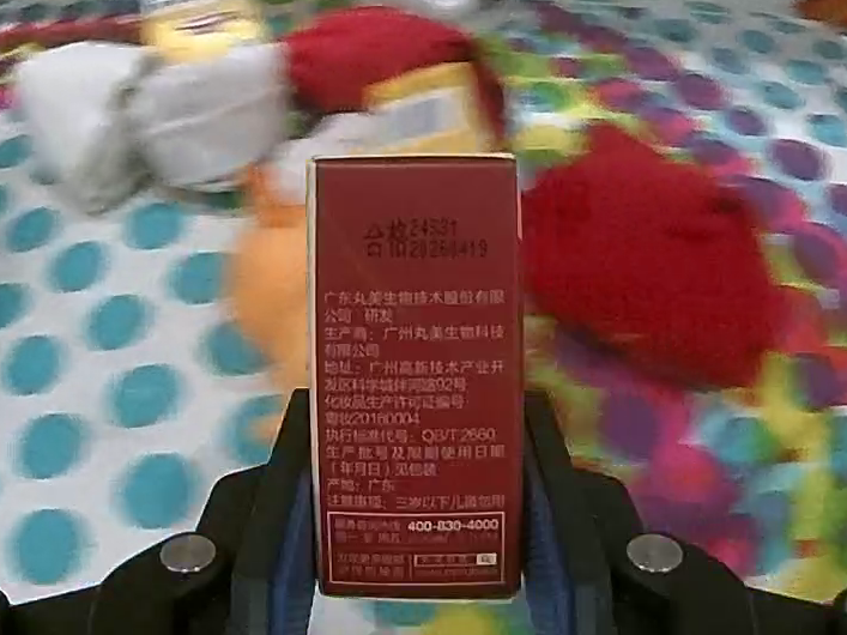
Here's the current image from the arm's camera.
Operator: If you covered the right half of this photo with your hand, would most of the red sock at pixel (636, 252) still be visible?
Robot: No
Operator: Is a small rightward camera yaw a good way to centre the red sock at pixel (636, 252)?
Robot: Yes
